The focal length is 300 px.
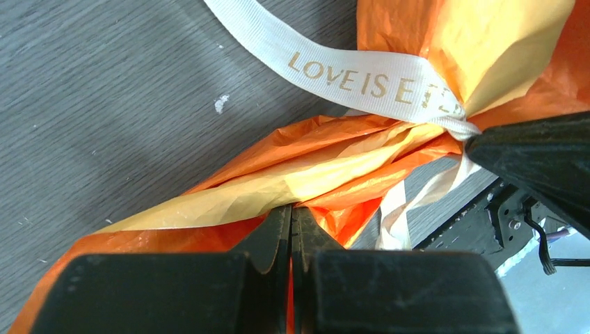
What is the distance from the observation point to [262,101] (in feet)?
0.537

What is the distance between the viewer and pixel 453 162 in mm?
242

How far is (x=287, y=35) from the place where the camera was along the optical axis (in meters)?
0.153

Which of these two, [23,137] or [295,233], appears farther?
[23,137]

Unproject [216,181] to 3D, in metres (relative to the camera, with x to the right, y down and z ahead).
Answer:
(-0.034, 0.006, 0.129)

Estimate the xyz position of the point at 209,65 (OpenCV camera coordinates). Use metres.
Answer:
(-0.042, -0.050, 0.147)

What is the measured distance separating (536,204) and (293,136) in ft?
0.951

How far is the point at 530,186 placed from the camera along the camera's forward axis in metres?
0.123

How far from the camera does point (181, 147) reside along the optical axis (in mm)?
155

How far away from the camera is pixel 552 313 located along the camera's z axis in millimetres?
439

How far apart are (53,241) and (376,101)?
166 millimetres

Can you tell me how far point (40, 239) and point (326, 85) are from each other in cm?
15.5

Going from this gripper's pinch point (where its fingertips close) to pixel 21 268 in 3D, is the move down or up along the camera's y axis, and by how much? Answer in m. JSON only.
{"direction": "down", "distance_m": 0.030}

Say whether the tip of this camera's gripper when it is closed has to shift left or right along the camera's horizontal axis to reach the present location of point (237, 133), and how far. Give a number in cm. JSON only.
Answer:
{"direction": "left", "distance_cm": 2.8}

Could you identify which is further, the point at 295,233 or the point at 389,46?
the point at 389,46

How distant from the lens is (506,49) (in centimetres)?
12.2

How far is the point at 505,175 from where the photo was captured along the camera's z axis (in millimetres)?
129

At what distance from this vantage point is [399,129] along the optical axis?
12.6 cm

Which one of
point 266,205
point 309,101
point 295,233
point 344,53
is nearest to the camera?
point 295,233

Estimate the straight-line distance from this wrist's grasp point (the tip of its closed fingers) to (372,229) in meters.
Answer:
0.107

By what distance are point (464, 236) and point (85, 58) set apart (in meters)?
0.316

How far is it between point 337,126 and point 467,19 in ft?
0.209

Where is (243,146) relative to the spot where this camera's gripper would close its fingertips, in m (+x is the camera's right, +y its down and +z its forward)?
(-0.025, -0.030, 0.019)

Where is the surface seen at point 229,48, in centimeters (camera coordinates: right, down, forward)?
(-3.2, -5.9, 14.8)

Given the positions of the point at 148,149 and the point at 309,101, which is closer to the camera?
the point at 148,149

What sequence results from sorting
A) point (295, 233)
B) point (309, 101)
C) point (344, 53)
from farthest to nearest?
1. point (309, 101)
2. point (344, 53)
3. point (295, 233)

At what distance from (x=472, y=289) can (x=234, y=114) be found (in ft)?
0.473
